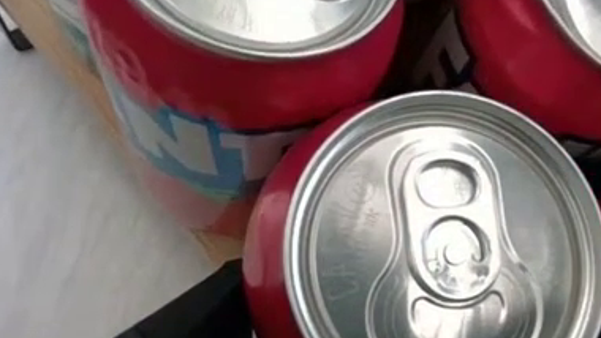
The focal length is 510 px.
How far away from the viewer does the red can at [424, 264] sit?
8.0 cm.
which one closer to camera, the surface at [513, 142] or the surface at [149, 160]?
The surface at [513, 142], by the look of it.
need distance the surface at [302, 117] to the red can at [424, 264]
Estimated: 3.7 cm.
What distance separates the surface at [302, 117] from the camera?
Looks like 9.9 cm.
What's the distance from my viewpoint to the surface at [478, 326]?
Roughly 7.9 cm from the viewpoint.
Estimate the distance from the camera to the surface at [366, 280].
The camera is 7.9 cm from the surface at [366, 280].
What's the distance to the surface at [306, 188] from the camera position?
Its depth is about 8.2 cm.
What is the direct line distance between the surface at [366, 280] and the surface at [215, 95]?
The distance is about 4.2 cm.
